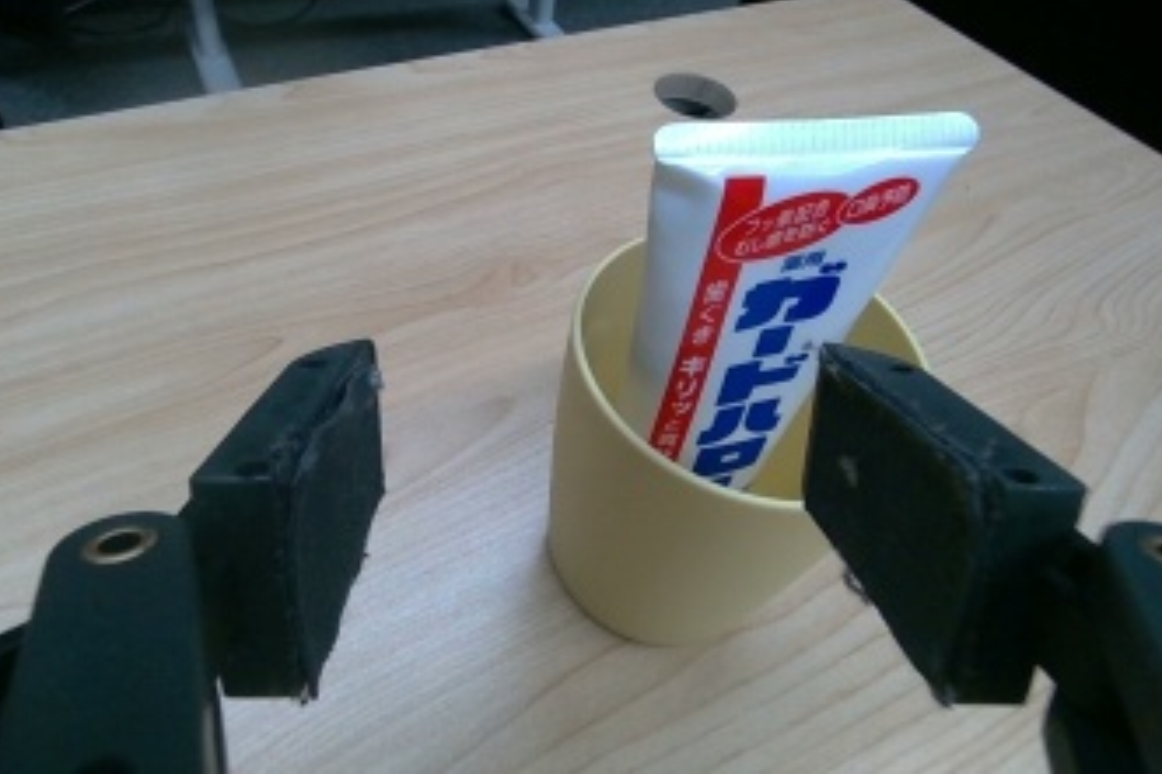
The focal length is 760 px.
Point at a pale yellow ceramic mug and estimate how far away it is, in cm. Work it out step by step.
Location: (677, 551)
Edges: (562, 380), (781, 586)
Apparent size = sqrt((781 - 562)^2 + (586 - 380)^2) = 301 px
Actual size ≈ 7.4 cm
Distance = focal length * actual size / apparent size = 760 * 7.4 / 301 = 18.7 cm
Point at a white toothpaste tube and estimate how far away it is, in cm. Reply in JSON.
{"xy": [792, 201], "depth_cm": 13.4}
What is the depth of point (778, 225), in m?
0.137
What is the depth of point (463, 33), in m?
1.750
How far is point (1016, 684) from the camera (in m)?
0.072
